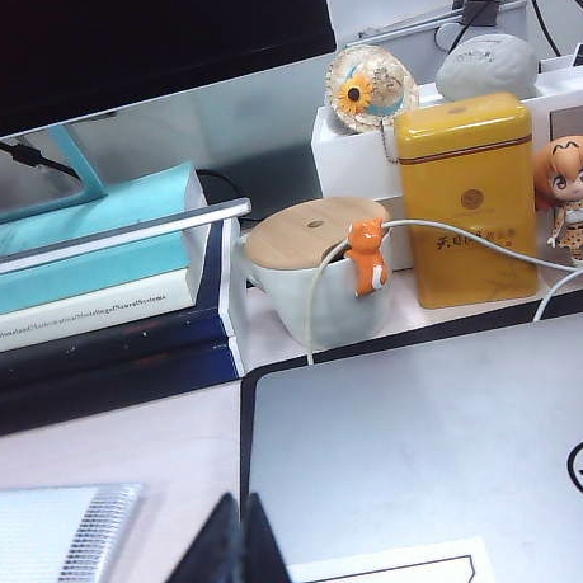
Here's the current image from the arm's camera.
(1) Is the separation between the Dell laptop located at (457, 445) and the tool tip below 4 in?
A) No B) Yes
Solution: A) No
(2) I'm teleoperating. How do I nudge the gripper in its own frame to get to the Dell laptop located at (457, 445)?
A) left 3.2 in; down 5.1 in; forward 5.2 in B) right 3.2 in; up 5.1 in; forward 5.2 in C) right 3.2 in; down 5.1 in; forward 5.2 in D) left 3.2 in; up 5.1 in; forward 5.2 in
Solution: C) right 3.2 in; down 5.1 in; forward 5.2 in
